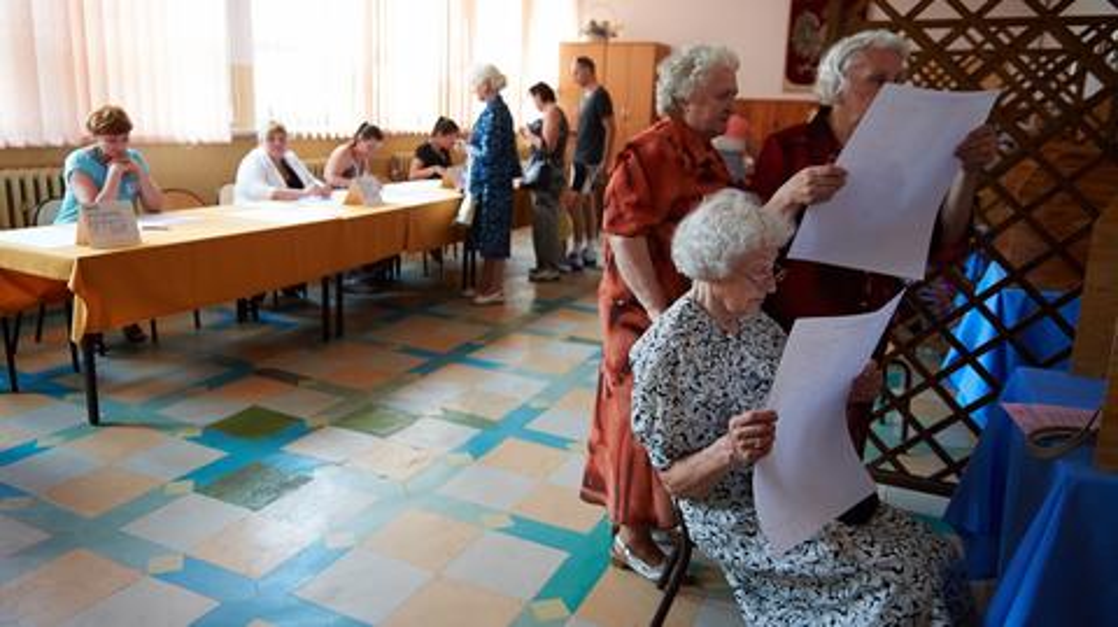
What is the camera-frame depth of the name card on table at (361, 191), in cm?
444.9
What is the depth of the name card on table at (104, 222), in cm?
301.6
